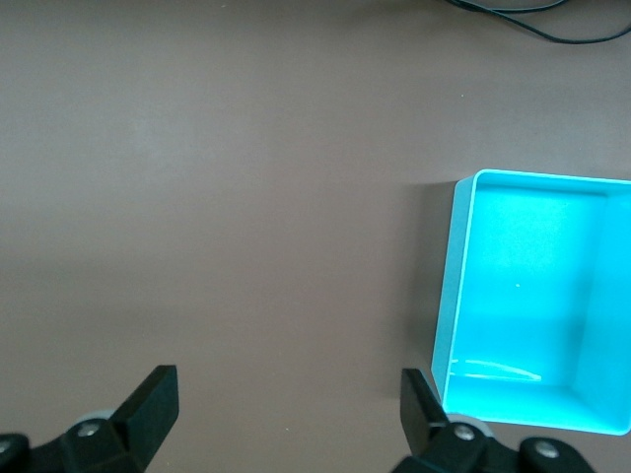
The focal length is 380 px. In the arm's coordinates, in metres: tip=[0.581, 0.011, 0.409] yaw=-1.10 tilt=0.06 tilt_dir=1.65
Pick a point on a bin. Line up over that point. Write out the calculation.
Bin: pixel (463, 256)
Where the gripper would land: (323, 251)
Gap right in the picture ~ 0.175 m
Gap up in the picture ~ 0.005 m
Picture right, in the arm's axes = (cos(yaw), sin(yaw)) = (cos(-1.10), sin(-1.10)) = (0.454, -0.891)
Picture up, in the arm's axes = (-sin(yaw), cos(yaw)) = (0.891, 0.454)
Move = gap right * picture right + gap up * picture up = 0.175 * (0.454, -0.891) + 0.005 * (0.891, 0.454) = (0.084, -0.154) m
Goal = tip + move = (0.581, 0.011) + (0.084, -0.154) = (0.665, -0.143) m
Length of the move = sqrt(0.084**2 + (-0.154)**2) = 0.175 m
Lined up before moving (within 0.02 m)? 0.175 >= 0.02, so no
